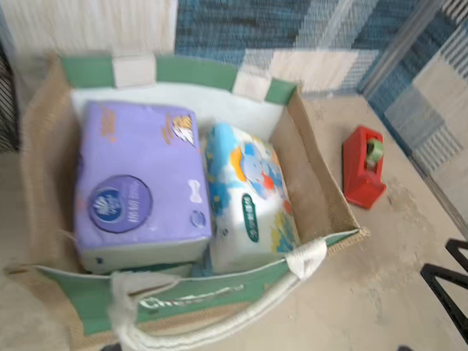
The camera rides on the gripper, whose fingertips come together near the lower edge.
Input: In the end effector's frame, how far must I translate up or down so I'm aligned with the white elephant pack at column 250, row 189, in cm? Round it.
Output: It's 6 cm down in the gripper's frame.
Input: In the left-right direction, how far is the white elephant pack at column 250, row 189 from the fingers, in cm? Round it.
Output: 1 cm to the left or so.
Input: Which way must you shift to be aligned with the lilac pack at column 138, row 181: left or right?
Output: It's left for the lilac pack at column 138, row 181.
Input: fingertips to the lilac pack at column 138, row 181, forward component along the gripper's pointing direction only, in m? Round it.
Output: 0.15 m or so.
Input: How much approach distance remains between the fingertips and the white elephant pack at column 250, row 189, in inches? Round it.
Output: About 8 in, forward only.
